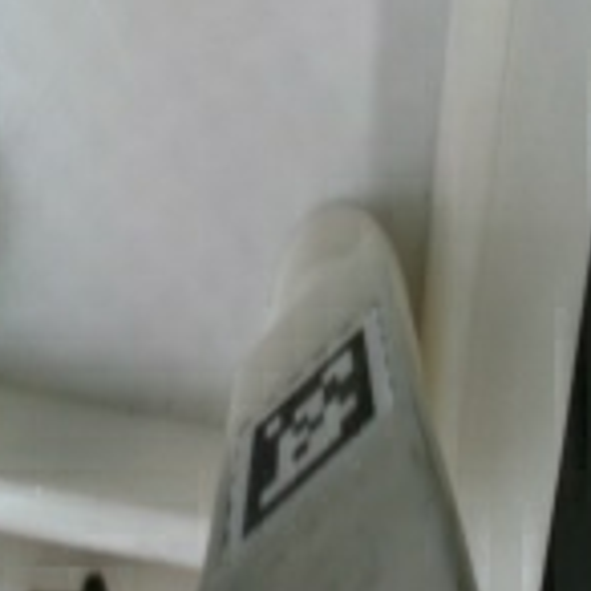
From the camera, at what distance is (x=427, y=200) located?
0.477 ft

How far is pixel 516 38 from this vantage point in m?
0.114

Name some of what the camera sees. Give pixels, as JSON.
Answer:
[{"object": "leg", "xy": [342, 463]}]

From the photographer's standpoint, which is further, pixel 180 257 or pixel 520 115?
pixel 180 257

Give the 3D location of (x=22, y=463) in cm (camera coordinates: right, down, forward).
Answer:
(-5.8, 2.0, 14.0)

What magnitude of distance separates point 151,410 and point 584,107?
103mm

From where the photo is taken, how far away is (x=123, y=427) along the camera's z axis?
0.502 feet

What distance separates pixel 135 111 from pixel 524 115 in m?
0.083

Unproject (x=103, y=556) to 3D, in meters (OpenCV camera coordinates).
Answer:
(-0.040, 0.031, 0.138)

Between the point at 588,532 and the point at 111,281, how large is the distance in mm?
126

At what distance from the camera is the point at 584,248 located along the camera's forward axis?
0.120 meters

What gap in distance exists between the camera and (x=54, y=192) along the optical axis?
0.149 metres

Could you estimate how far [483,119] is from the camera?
0.384ft

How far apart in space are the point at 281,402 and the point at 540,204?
0.181ft

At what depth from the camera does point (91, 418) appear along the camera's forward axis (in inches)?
6.06

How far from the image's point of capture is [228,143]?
0.478 ft

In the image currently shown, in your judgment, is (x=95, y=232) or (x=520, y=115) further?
(x=95, y=232)
